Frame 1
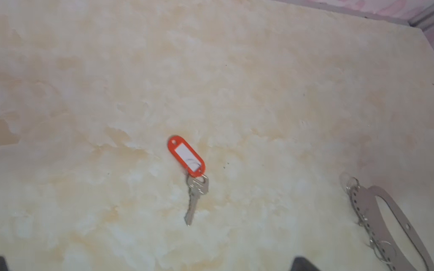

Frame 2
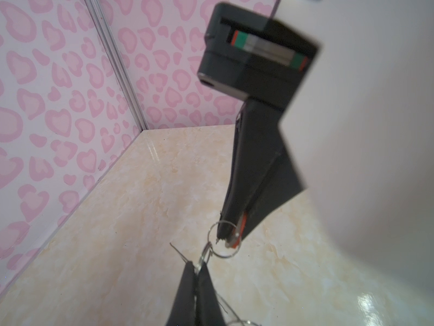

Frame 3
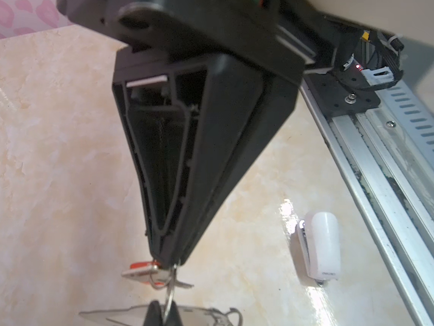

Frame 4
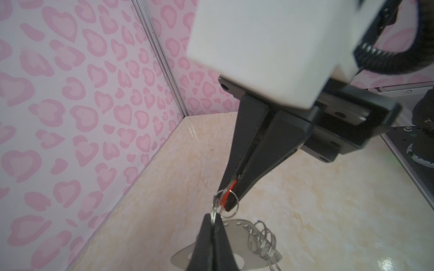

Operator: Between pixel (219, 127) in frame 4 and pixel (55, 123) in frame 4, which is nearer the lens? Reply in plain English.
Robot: Pixel (55, 123) in frame 4 is nearer.
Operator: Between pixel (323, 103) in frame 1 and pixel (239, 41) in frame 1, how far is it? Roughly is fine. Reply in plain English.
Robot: Approximately 154 mm.
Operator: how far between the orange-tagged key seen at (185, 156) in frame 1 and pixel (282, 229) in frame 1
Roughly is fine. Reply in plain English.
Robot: Around 134 mm.
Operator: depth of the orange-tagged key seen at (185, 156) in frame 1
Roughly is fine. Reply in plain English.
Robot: Roughly 307 mm from the viewpoint.
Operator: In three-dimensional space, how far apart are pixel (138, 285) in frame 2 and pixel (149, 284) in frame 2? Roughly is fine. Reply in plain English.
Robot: I'd say 18 mm.
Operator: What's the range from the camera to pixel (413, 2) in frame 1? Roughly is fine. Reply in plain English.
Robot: The camera is 718 mm from pixel (413, 2) in frame 1.
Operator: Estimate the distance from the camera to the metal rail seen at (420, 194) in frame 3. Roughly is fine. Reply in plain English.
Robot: Roughly 331 mm from the viewpoint.
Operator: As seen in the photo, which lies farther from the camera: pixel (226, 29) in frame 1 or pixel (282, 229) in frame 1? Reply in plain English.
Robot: It's pixel (226, 29) in frame 1.
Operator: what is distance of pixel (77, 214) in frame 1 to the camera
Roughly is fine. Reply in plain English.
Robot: Approximately 232 mm.
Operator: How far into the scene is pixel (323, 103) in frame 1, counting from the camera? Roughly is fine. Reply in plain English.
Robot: It's about 473 mm away.
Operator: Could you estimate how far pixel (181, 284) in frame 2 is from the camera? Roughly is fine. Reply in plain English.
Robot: I'd estimate 73 mm.
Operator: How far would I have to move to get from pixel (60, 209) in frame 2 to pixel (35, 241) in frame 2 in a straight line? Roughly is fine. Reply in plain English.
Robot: Approximately 85 mm.
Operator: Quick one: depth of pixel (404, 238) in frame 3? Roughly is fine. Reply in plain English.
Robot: Maybe 306 mm.
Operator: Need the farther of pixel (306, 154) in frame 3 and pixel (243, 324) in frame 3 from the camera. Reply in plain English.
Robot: Farther: pixel (306, 154) in frame 3
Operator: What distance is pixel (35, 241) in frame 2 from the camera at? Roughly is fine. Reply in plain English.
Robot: I'd estimate 388 mm.
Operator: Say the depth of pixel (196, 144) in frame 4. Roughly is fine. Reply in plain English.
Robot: Approximately 601 mm.
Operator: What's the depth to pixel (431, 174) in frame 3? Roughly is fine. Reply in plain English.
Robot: Looks like 343 mm.
